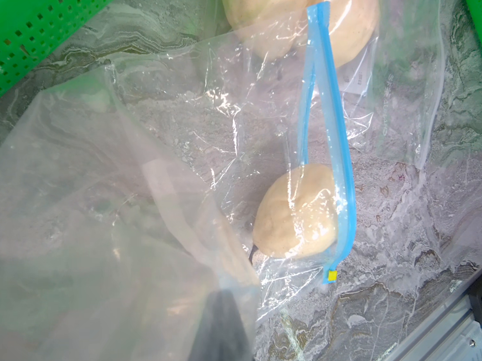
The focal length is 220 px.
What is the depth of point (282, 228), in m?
0.176
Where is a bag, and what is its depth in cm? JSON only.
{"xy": [224, 103], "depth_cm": 21.4}
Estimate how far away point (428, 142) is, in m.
0.305
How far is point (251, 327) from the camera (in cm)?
22.4
